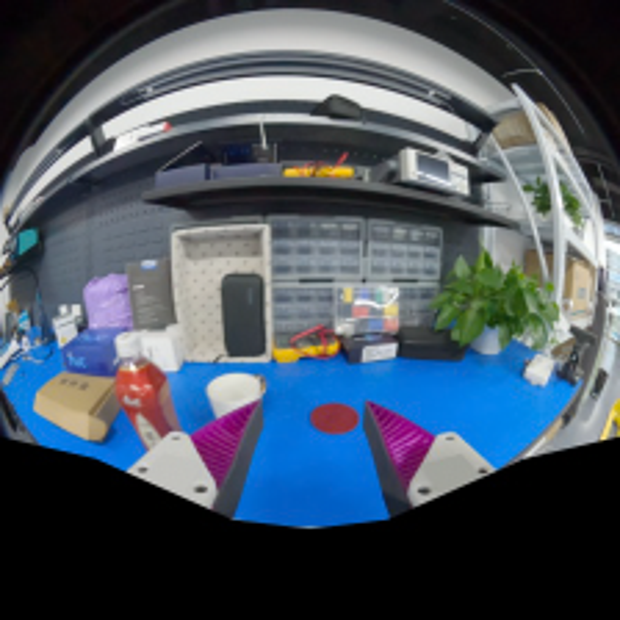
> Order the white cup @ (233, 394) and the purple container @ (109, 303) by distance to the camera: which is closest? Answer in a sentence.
Comparing how far the white cup @ (233, 394) and the purple container @ (109, 303) are from the camera, the nearer is the white cup.
